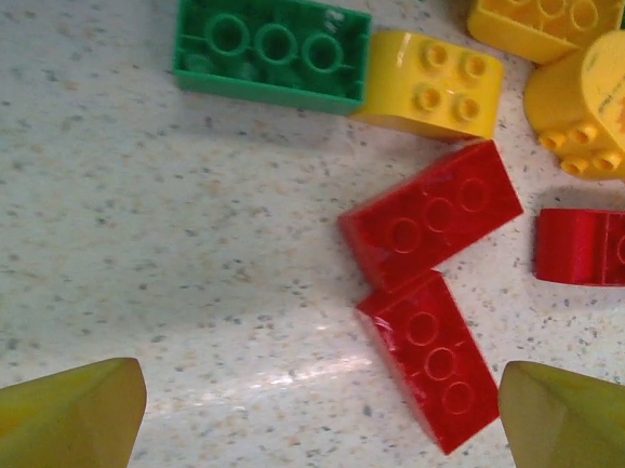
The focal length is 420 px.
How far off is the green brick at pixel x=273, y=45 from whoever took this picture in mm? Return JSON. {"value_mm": 143}
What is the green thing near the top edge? A toy building brick
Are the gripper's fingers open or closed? The gripper's fingers are open, with a wide gap between them.
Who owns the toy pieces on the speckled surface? The photo doesn't show who owns them, so I can't tell.
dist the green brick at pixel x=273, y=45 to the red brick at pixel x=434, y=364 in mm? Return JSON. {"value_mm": 129}
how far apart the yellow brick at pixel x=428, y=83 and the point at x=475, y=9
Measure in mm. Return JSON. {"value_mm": 34}
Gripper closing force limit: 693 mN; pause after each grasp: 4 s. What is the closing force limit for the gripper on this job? The gripper's closing force limit is 693 mN.
